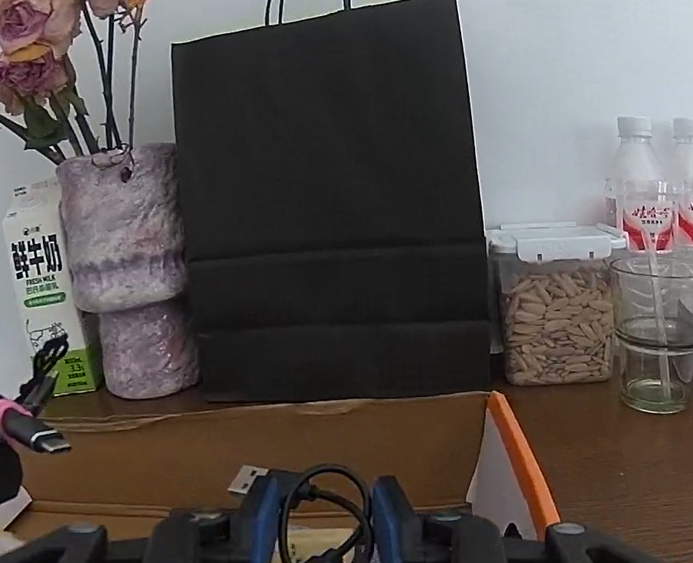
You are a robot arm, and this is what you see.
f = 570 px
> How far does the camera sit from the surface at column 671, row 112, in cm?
49.0 centimetres
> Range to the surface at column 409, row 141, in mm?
437 millimetres
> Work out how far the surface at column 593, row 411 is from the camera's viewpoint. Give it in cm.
40.5 centimetres
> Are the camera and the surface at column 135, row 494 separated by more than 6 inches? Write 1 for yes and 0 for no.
1
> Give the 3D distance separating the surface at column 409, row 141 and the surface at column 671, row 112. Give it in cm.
28.9 centimetres
